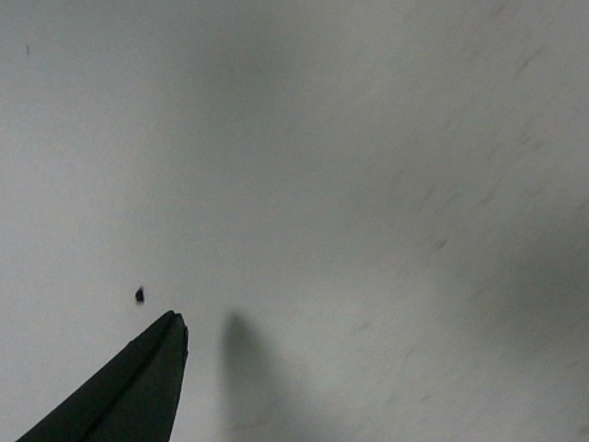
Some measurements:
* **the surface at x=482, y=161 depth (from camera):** 5 in
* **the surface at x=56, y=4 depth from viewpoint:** 5 in
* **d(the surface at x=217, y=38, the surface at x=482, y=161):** 3 in
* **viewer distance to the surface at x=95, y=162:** 5 in
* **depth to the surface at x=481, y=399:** 5 in
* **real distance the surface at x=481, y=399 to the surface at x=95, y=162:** 4 in
